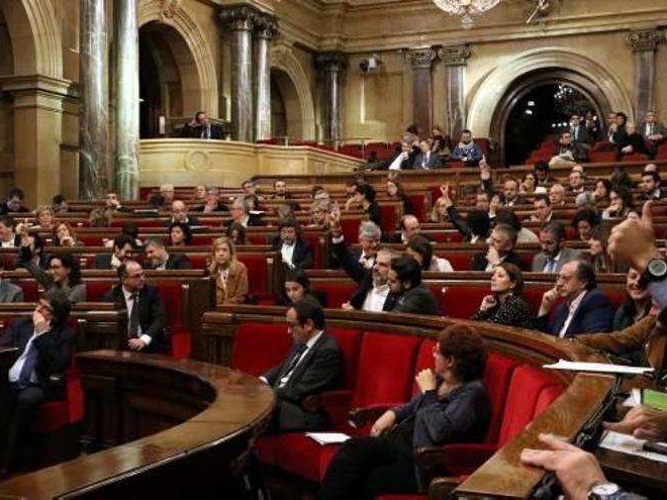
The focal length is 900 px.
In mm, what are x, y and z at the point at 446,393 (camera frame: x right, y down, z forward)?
(388, 495, 3096)

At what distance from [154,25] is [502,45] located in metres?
7.50

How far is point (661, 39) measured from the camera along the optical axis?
17654 millimetres

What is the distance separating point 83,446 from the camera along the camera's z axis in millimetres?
3852

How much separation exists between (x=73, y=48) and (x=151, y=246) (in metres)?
7.65

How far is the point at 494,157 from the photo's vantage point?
1912 cm

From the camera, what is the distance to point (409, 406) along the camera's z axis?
3.32m

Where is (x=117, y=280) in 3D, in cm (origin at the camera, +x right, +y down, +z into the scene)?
(-149, 21, 627)

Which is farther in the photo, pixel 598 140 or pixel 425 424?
pixel 598 140

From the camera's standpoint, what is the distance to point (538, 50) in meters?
19.0

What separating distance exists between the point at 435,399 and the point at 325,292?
2.96 metres

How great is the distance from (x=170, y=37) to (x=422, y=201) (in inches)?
281

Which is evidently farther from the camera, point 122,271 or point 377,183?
point 377,183

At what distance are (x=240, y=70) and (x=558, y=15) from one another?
6820mm

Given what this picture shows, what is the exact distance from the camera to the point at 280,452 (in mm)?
3790

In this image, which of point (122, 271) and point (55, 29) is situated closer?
point (122, 271)

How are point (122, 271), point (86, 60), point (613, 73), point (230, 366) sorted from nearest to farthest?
point (230, 366)
point (122, 271)
point (86, 60)
point (613, 73)

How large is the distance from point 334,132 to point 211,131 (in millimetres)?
5640

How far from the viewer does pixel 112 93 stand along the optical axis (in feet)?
43.9

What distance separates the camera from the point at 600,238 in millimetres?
5258

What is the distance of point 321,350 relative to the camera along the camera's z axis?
4.02 metres

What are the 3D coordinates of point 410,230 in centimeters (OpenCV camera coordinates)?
(59, -15, 687)

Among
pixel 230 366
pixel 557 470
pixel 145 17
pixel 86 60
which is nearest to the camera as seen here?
pixel 557 470
